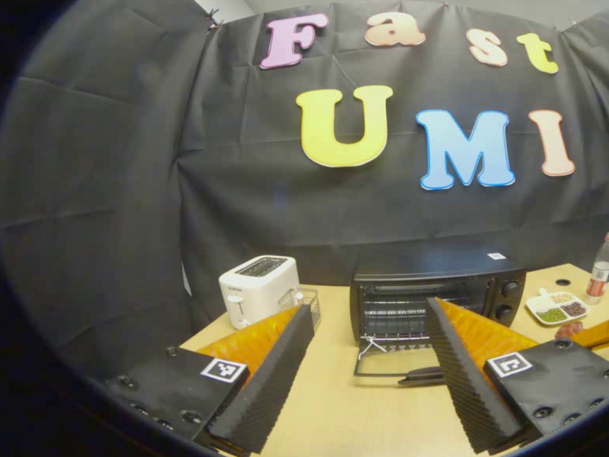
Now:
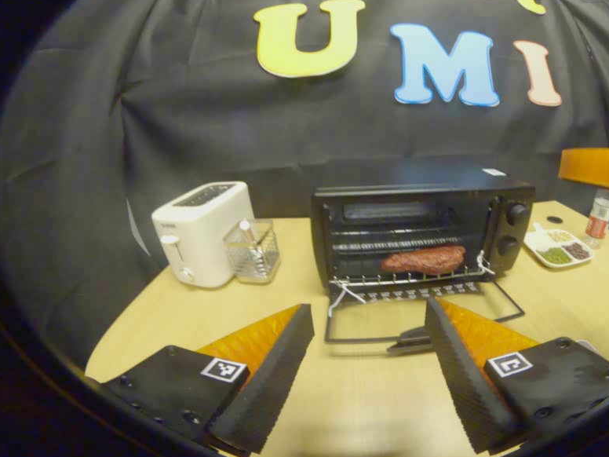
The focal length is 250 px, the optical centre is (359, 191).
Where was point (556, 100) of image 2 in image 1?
[569, 168]
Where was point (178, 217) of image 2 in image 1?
[243, 283]
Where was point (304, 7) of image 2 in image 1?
[339, 93]
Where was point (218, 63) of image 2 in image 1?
[268, 147]
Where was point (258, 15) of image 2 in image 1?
[299, 99]
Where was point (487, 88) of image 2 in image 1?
[504, 168]
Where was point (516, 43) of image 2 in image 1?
[530, 115]
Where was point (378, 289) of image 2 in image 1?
[397, 343]
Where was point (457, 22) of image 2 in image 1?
[476, 100]
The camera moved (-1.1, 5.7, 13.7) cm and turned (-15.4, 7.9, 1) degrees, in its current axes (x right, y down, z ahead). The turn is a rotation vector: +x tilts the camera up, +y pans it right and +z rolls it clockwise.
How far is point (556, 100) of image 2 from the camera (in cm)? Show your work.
Match in image 1: (569, 168)
Lens distortion: too large to triangulate
Depth ≈ 69.9 cm
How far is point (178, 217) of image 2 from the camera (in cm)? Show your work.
Match in image 1: (243, 283)
Lens distortion: too large to triangulate
Depth ≈ 34.1 cm
